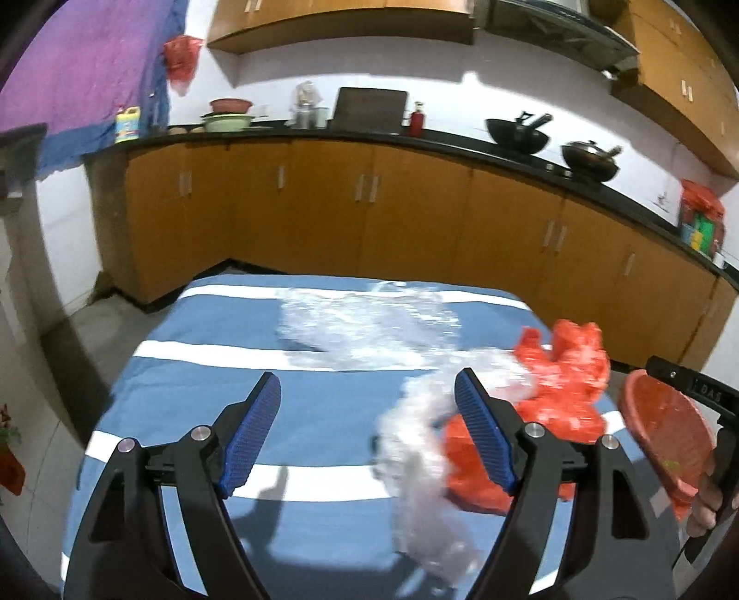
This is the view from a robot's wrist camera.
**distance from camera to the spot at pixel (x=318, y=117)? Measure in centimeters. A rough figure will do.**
134 cm

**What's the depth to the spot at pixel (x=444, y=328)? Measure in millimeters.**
288 mm

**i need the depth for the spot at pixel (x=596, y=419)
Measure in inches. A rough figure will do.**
6 in

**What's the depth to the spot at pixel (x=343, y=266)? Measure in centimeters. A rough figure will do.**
125 cm

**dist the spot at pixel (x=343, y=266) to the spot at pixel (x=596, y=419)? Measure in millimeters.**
1163 mm

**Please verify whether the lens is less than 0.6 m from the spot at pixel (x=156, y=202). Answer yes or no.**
No

